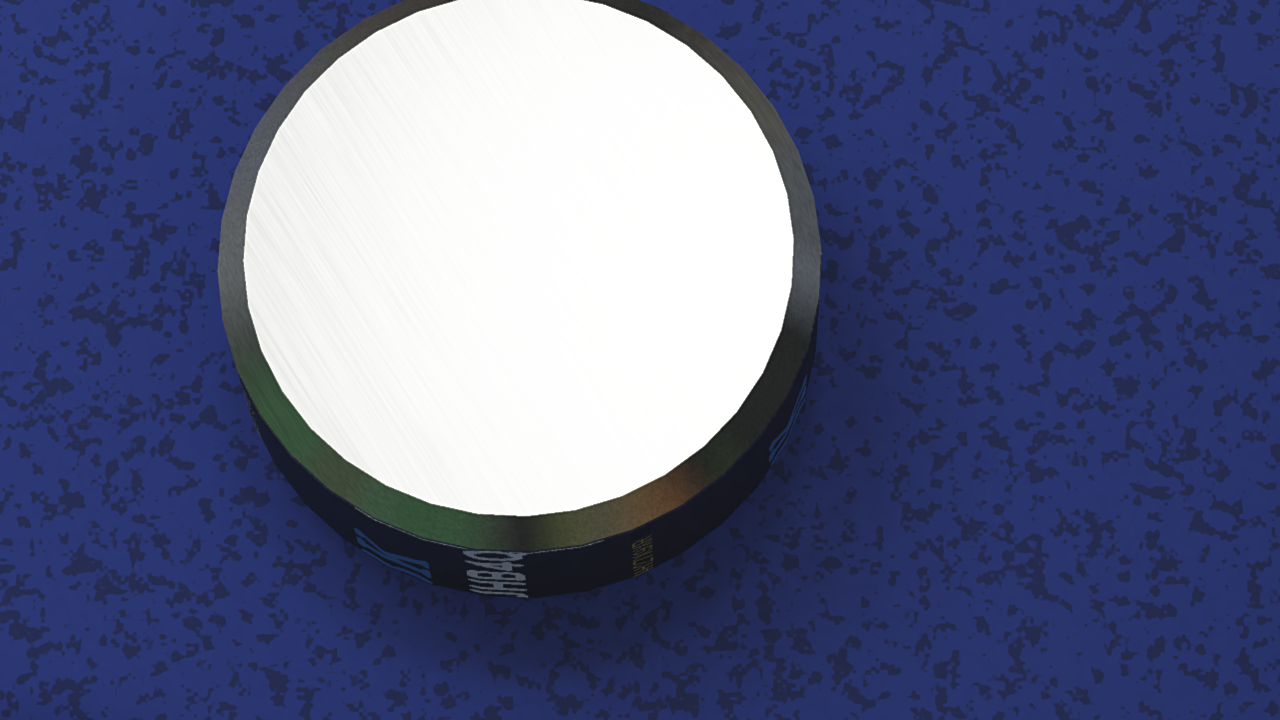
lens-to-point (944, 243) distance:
0.738 m.
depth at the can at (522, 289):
0.700 m.
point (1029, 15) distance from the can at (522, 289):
0.098 m.
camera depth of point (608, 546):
0.698 m.
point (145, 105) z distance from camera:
0.746 m.
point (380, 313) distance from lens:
0.699 m.
